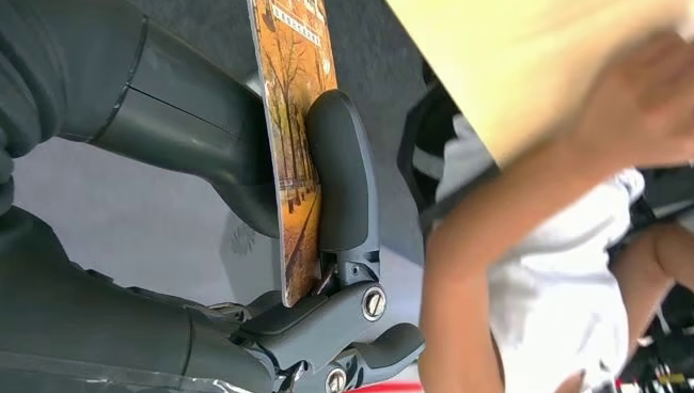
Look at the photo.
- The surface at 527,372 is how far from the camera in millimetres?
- About 698 millimeters.
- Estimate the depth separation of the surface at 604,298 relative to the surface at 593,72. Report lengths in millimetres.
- About 350 millimeters.
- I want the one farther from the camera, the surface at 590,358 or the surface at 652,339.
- The surface at 652,339.
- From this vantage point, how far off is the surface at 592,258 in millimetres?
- About 755 millimeters.
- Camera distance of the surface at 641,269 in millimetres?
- About 863 millimeters.
